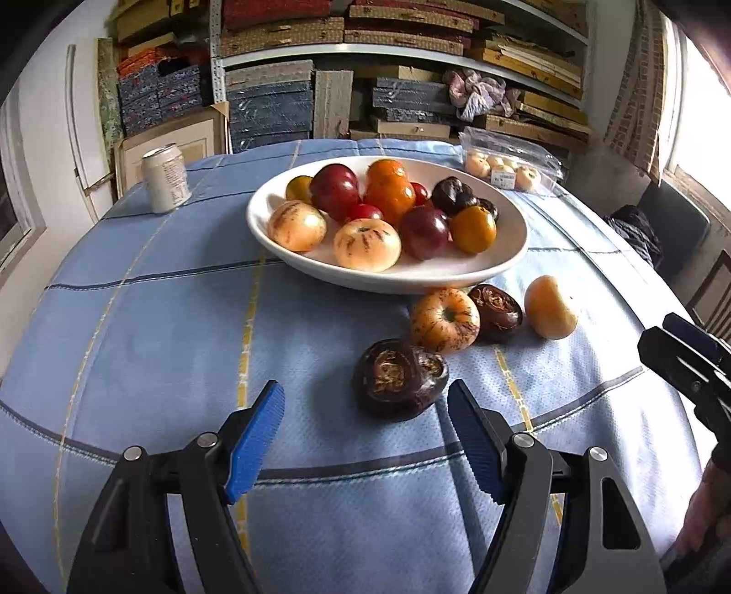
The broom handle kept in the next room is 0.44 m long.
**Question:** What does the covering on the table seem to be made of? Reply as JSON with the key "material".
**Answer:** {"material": "fabric"}

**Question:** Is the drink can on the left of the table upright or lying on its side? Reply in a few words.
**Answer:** Standing upright

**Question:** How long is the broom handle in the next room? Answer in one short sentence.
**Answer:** The broom handle is 0.44 m long.

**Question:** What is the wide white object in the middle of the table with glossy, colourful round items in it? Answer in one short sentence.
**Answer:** It is a shallow bowl holding fruit.

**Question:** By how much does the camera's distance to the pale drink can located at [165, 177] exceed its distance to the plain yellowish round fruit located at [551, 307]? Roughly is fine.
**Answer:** 11 cm

